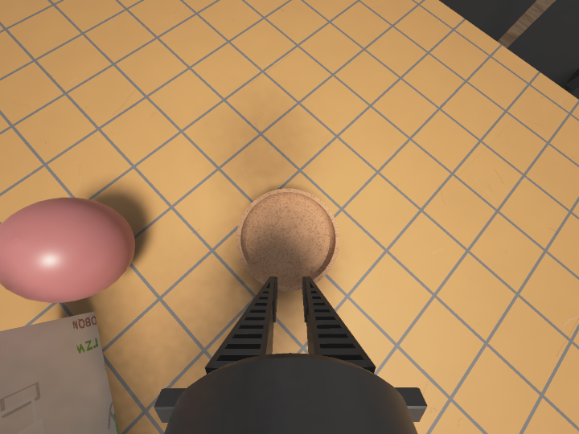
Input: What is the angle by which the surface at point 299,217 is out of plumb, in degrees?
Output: 90 deg
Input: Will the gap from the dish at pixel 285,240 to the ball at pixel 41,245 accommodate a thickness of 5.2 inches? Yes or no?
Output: no
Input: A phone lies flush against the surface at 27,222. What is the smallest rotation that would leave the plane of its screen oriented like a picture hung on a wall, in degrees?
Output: 70 deg
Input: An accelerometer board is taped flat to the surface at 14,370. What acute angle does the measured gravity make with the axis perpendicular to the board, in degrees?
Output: 90 deg
